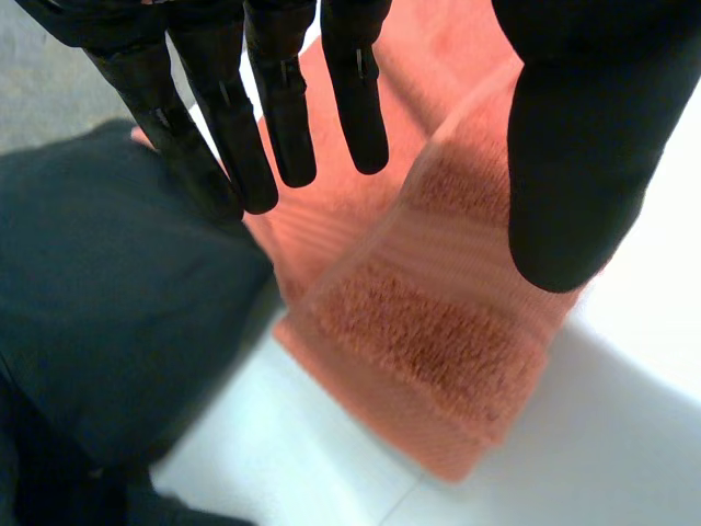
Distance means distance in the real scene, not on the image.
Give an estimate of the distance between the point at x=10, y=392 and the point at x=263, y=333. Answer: 0.108 m.
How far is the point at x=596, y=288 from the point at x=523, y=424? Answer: 0.058 m.
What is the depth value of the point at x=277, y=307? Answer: 0.232 m.
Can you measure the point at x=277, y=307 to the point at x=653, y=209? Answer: 0.175 m.
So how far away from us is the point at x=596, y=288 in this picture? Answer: 0.162 m.
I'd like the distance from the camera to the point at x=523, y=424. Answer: 0.153 m.
